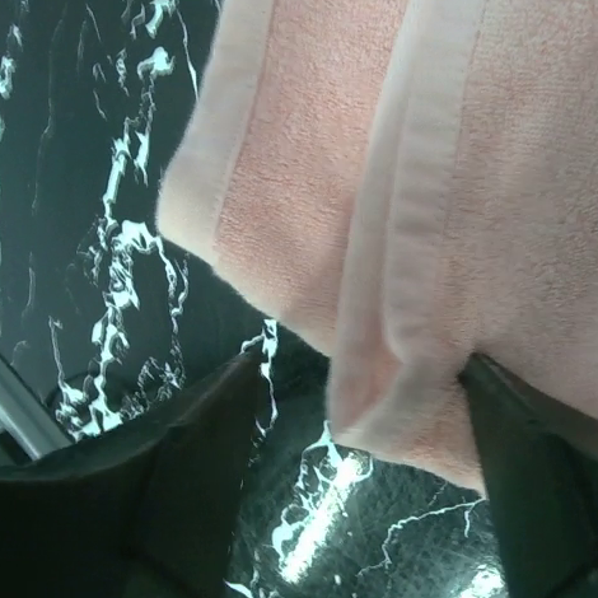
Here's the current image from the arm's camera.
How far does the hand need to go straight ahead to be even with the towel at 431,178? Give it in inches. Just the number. 1.1
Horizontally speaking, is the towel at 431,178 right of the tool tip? Yes
